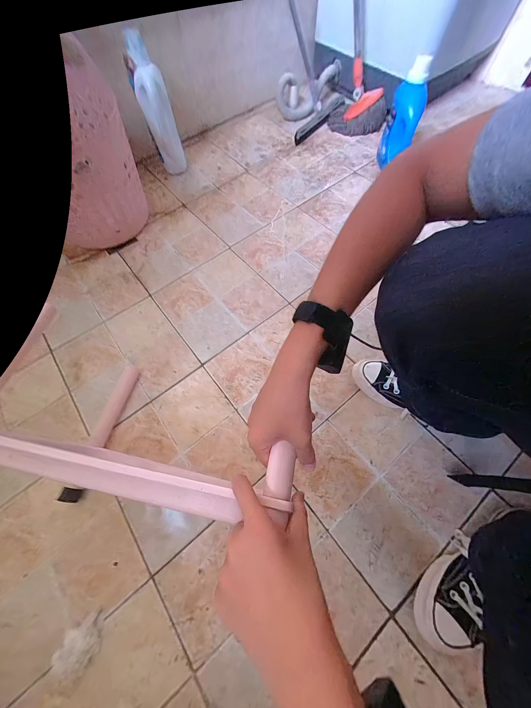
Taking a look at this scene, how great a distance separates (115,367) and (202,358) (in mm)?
225

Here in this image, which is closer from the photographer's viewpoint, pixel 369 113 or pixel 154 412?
pixel 154 412

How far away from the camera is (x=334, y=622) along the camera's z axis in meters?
0.41

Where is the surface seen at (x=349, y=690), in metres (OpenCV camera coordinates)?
(0.054, 0.217, 0.156)

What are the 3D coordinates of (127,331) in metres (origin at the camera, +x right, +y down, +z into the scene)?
(-0.385, -0.061, 0.673)

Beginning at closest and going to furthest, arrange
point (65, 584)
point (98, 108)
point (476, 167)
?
point (476, 167), point (65, 584), point (98, 108)

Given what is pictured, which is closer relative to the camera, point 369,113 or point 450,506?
point 450,506

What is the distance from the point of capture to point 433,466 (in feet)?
1.62

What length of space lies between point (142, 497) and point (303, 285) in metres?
0.62

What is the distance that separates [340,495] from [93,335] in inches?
28.75

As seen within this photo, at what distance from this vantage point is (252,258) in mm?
770

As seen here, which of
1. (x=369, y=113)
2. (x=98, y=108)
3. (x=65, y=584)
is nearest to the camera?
(x=65, y=584)

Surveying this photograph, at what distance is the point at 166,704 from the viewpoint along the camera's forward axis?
1.225ft

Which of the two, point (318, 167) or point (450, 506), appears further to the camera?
point (318, 167)

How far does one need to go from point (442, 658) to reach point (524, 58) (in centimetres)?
208.1

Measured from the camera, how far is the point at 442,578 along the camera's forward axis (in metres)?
0.40

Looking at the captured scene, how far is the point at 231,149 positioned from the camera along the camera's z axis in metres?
0.97

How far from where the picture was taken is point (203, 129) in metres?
1.02

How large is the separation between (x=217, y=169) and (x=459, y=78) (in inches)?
39.29

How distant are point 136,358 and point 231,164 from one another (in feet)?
2.78

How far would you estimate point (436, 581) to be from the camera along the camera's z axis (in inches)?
15.70

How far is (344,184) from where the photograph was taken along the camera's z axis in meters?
0.89

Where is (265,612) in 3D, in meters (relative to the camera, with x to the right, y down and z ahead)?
(0.000, 0.190, 0.178)
